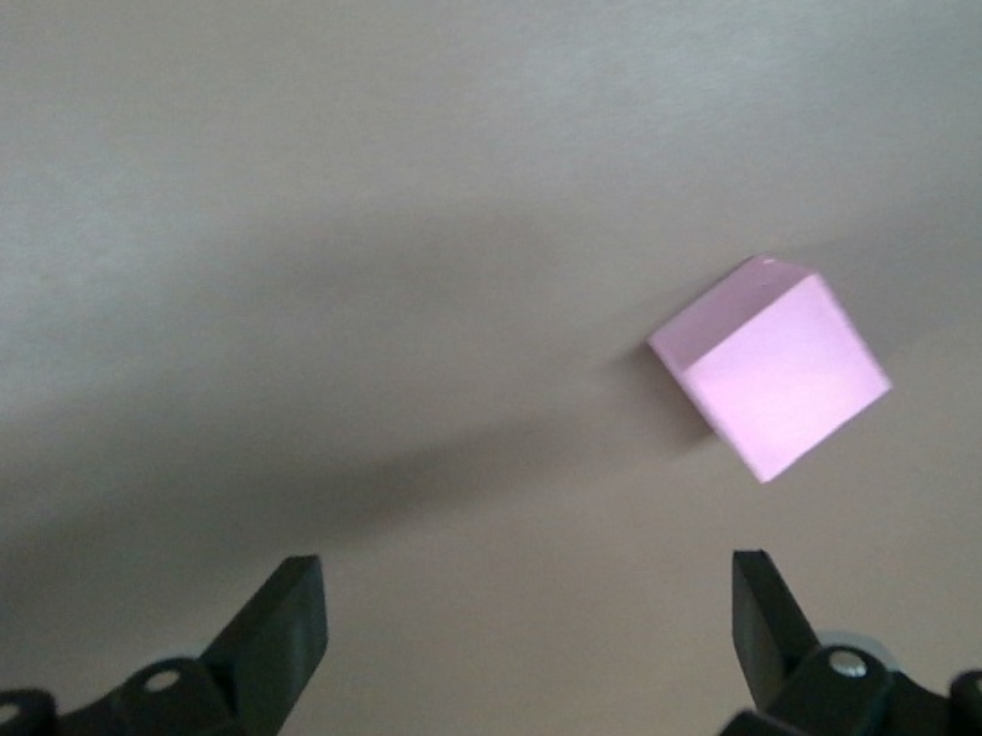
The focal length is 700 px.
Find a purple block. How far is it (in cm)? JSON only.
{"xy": [766, 351], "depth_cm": 26.7}
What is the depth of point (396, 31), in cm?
27.9
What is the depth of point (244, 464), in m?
0.310
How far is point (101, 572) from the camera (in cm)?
31.4
